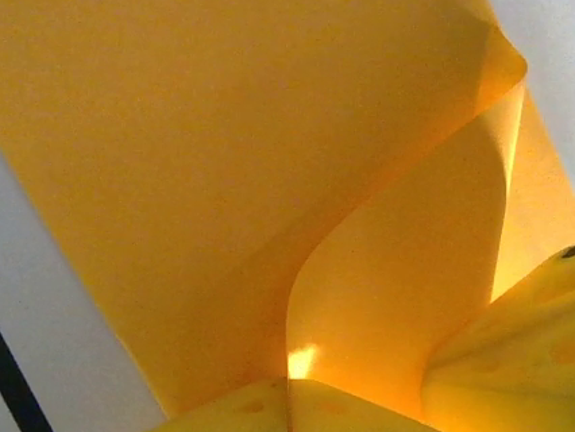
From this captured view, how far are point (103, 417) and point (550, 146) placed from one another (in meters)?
0.105

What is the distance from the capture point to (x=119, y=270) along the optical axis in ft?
0.281

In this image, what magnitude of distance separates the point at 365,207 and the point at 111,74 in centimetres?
5.0

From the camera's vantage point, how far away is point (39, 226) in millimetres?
82

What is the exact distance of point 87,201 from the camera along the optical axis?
0.084 meters

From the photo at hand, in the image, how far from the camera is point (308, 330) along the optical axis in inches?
3.63

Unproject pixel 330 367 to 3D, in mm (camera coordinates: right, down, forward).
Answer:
(7, 26, 92)

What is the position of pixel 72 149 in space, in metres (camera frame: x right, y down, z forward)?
(-0.034, -0.011, 0.083)

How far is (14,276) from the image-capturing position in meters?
0.080

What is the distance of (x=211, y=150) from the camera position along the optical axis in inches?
3.59

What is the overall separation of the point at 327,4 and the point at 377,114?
0.022 m

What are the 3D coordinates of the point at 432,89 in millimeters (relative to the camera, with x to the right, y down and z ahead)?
(29, -25, 107)

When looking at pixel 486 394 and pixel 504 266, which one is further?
pixel 504 266

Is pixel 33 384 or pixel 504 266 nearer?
pixel 33 384

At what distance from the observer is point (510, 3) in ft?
0.378

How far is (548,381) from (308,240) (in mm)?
44

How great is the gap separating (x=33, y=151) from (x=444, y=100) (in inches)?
3.03

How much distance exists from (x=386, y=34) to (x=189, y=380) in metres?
0.074

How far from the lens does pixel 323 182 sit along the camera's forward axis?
0.098m

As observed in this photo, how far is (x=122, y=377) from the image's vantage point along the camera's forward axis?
8.6 cm
